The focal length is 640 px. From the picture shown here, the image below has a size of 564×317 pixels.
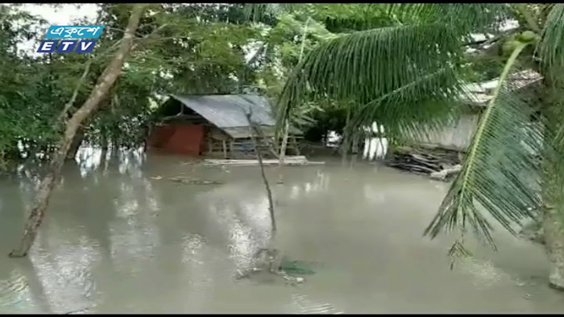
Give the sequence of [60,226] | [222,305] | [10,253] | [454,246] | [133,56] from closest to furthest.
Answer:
[454,246]
[222,305]
[10,253]
[60,226]
[133,56]

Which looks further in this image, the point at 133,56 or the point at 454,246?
the point at 133,56

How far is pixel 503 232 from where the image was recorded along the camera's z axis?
861 cm

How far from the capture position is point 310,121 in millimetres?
17641

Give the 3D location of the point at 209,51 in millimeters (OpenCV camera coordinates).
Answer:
(-1198, -1786, 10586)

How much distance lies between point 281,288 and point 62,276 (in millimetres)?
2127

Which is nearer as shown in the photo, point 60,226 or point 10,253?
point 10,253

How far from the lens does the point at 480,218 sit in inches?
154

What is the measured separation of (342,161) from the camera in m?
16.9

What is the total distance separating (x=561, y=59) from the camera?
445 centimetres

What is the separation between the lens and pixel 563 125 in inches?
177

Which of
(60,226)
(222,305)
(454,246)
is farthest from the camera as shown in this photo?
(60,226)

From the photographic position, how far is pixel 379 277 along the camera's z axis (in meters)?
6.36

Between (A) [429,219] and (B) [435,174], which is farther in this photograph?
(B) [435,174]

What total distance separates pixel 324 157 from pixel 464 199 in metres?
13.8

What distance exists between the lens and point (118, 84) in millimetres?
12914

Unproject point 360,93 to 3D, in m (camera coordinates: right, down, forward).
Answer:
(0.68, -0.56, 5.48)

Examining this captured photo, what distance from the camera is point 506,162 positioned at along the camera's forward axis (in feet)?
13.4

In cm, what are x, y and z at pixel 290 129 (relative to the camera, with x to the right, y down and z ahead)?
(22, -73, 1630)

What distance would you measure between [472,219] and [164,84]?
1291 cm

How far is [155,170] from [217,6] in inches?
205

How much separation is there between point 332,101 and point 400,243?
2726mm

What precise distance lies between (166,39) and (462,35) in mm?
4857
